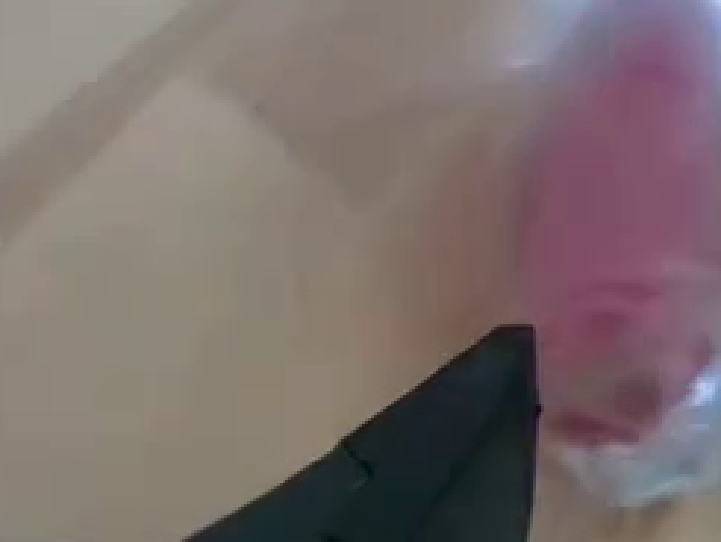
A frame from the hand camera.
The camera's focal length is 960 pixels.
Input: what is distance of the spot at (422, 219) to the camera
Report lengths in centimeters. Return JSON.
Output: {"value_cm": 19.1}
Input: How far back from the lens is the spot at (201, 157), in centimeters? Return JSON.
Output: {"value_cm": 17.3}
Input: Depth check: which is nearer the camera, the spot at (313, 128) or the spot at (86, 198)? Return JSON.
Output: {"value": "spot at (86, 198)"}
